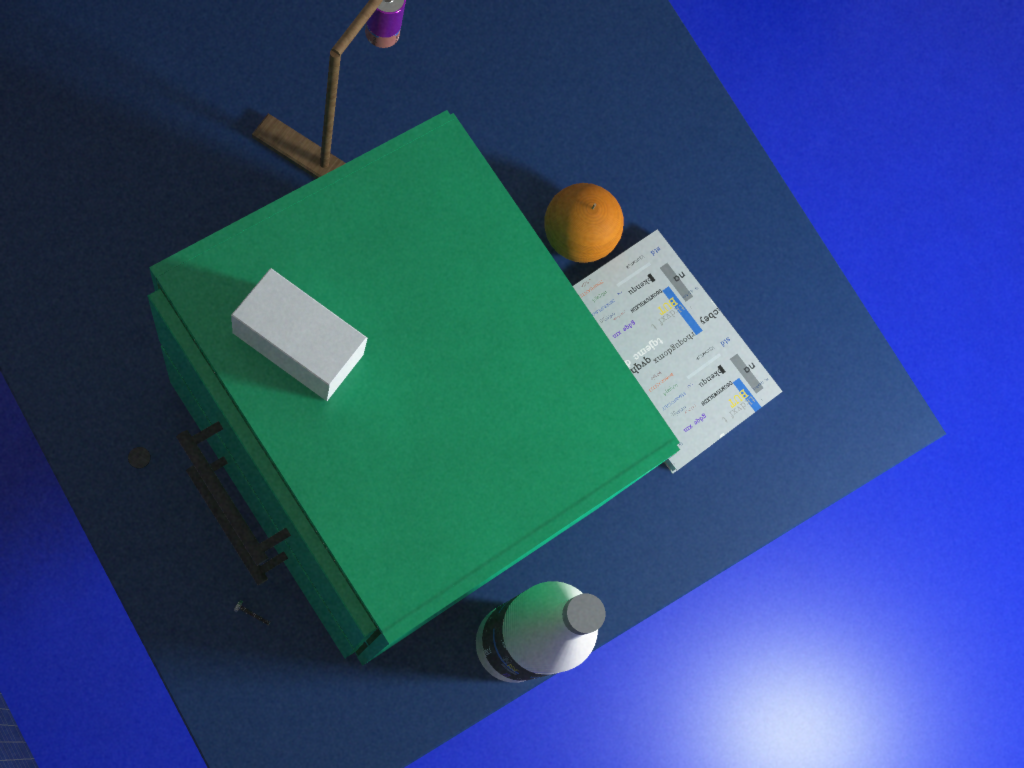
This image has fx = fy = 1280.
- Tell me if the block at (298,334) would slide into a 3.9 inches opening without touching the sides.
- Yes.
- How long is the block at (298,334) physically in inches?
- 4 inches.
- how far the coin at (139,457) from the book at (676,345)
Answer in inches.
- 22 inches.
